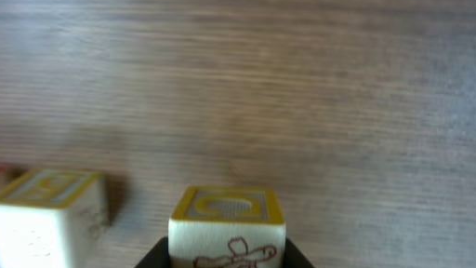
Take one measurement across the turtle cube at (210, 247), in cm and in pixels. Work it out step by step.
Real size ≈ 3.0 cm
Edges: (168, 247), (284, 247)
Size in the image = 284 - 168 = 116 px
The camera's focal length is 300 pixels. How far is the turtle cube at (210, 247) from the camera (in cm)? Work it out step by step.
Distance = focal length · real size / size in the image = 300 · 3.0 / 116 = 7.8 cm
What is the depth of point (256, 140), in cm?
11.7
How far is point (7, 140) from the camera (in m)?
0.126
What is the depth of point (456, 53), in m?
0.100
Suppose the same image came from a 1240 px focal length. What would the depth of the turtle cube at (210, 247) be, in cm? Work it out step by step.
Distance = focal length · real size / size in the image = 1240 · 3.0 / 116 = 32.1 cm
